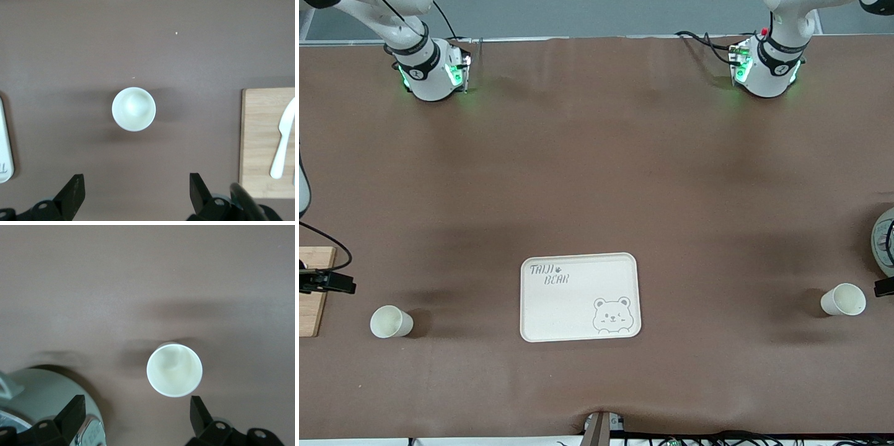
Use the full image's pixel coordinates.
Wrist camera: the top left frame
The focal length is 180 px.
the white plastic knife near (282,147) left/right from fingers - 0.288 m right.
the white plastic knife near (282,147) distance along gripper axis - 0.194 m.
